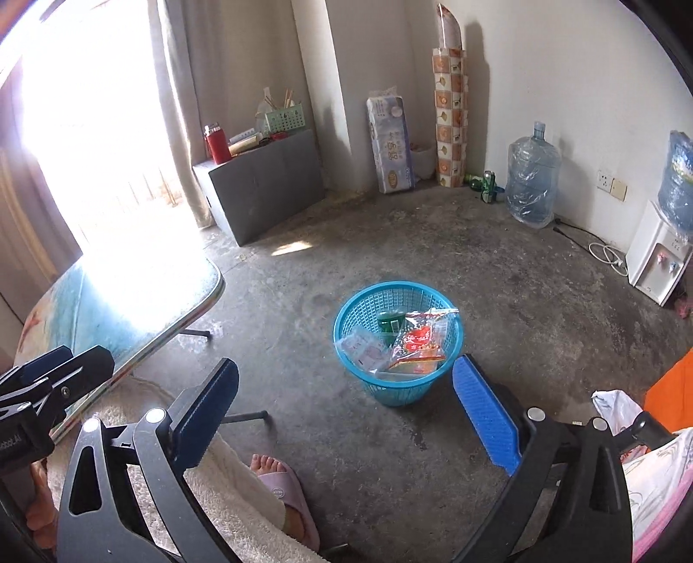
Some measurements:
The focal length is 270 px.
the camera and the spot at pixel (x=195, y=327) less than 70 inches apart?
yes
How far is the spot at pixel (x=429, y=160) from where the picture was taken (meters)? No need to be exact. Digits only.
1.36
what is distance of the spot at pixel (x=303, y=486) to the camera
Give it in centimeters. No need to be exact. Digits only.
51
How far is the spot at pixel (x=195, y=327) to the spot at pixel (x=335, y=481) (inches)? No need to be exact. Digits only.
29
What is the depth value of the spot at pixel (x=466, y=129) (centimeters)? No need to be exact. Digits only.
117
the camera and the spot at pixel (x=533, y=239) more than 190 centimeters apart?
no
